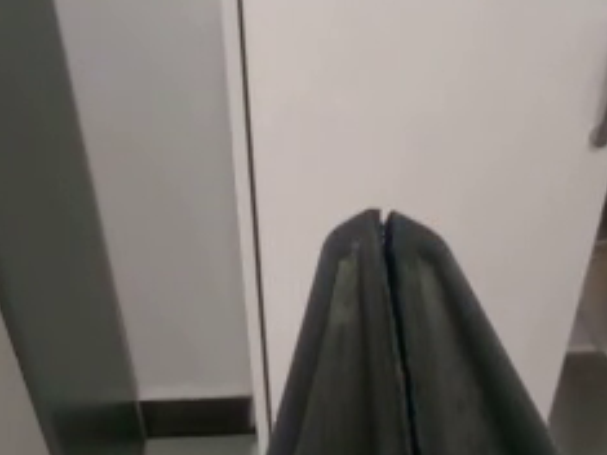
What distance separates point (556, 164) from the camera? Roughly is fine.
I'd estimate 0.53 m.
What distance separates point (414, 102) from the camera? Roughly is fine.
I'd estimate 0.50 m.
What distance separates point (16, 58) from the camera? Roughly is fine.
I'd estimate 0.61 m.
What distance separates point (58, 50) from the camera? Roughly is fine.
I'd estimate 0.73 m.
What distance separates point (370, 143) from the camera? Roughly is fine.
I'd estimate 0.51 m.
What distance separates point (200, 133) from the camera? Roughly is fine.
I'd estimate 0.80 m.
